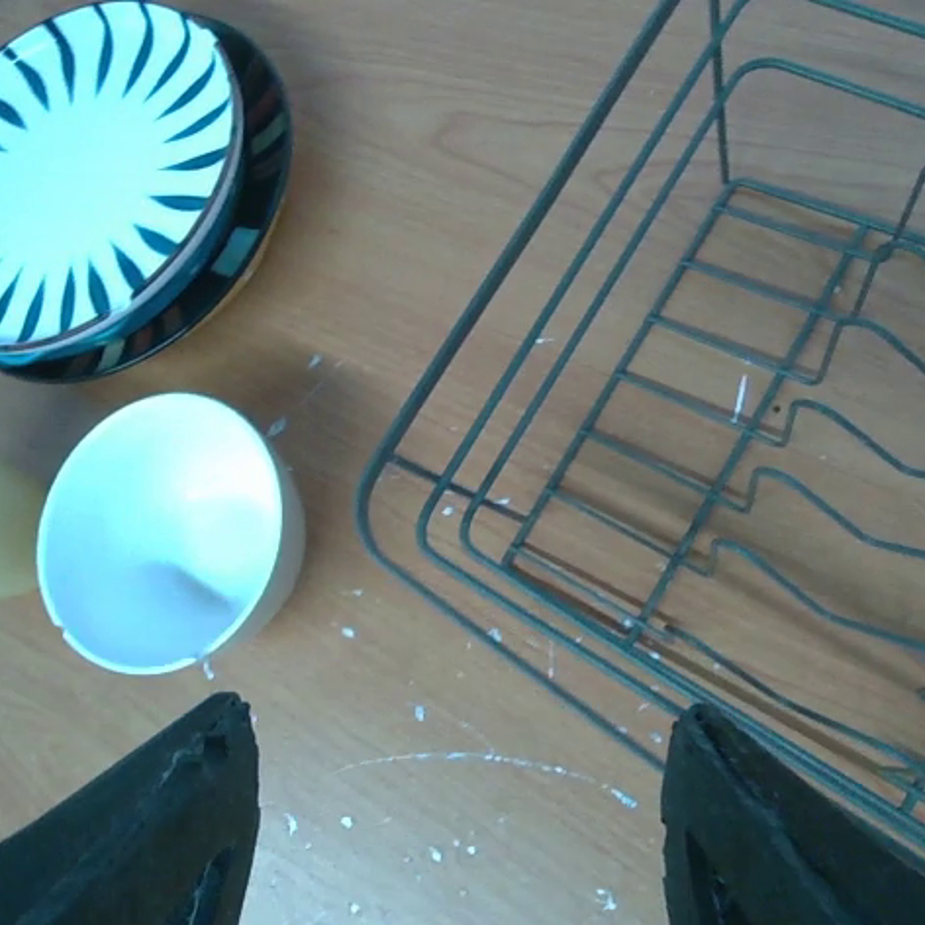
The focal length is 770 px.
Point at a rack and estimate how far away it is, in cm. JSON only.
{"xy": [771, 449], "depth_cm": 31.7}
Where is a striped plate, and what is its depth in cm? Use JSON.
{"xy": [65, 171], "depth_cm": 39.4}
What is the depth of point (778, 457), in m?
0.316
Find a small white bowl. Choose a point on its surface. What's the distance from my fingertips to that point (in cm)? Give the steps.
Where the fingertips would meet: pixel (465, 728), depth ~ 9.6 cm
Small white bowl: pixel (173, 530), depth ~ 37.0 cm
Ahead = object depth - fingertip depth = 37.0 - 9.6 = 27.4 cm
Right of the fingertips ~ -13.7 cm
Down from the fingertips ~ -0.2 cm
Straight-line distance = sqrt(ahead**2 + right**2 + down**2) = sqrt(27.4**2 + (-13.7)**2 + (-0.2)**2) = 30.6 cm
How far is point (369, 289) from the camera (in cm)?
39.0
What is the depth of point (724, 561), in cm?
31.2
